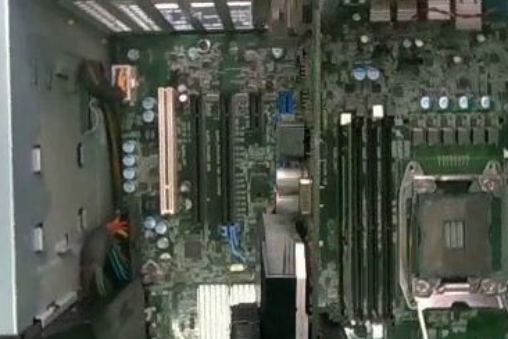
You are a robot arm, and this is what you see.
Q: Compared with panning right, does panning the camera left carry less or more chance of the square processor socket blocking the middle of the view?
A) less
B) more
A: A
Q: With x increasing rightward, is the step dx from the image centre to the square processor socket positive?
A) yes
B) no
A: A
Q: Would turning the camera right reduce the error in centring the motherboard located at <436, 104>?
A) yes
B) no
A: A
